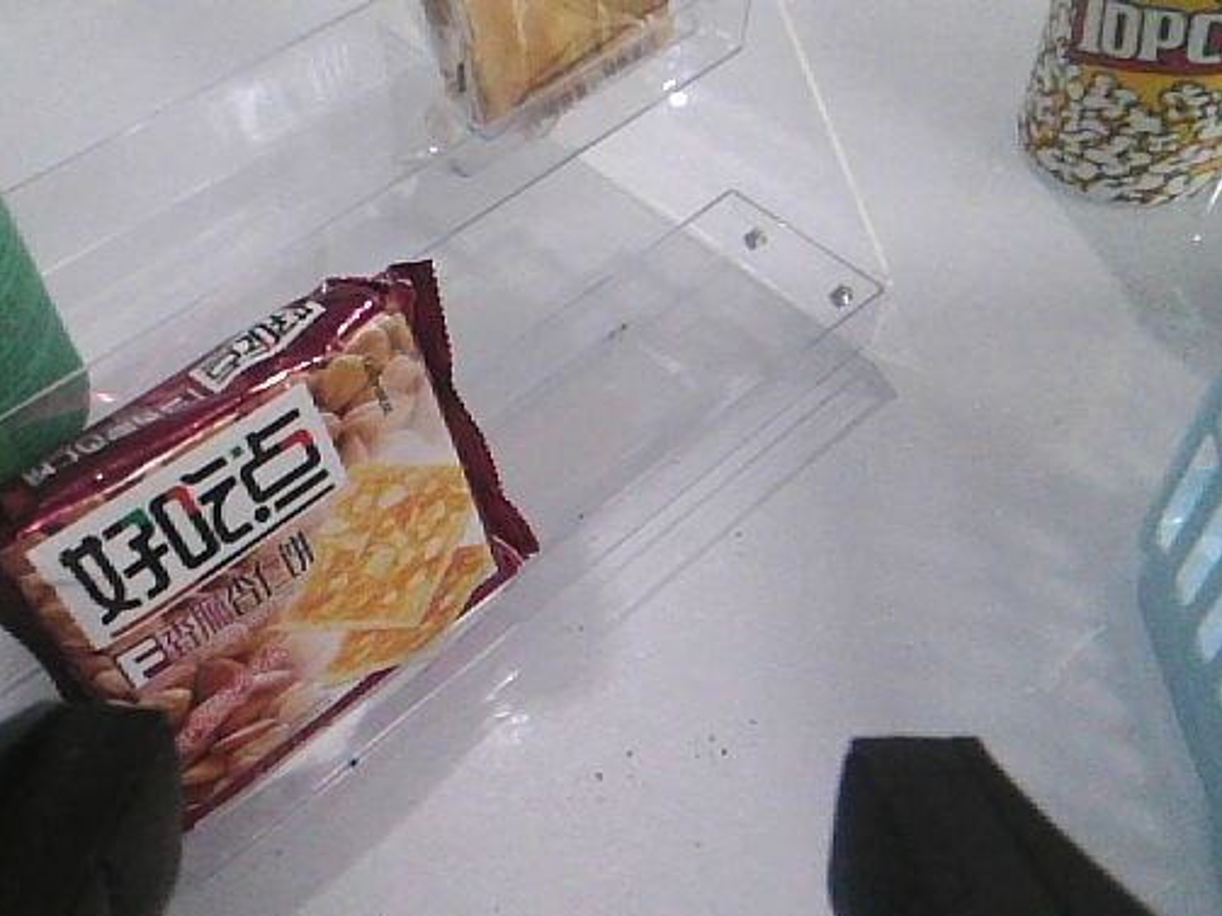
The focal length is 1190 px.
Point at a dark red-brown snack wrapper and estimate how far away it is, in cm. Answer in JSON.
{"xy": [224, 560], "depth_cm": 31.5}
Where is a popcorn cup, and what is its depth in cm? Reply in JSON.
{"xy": [1143, 91], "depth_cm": 46.4}
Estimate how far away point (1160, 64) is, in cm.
45.2
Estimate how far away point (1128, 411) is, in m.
0.449
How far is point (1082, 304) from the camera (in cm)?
47.9
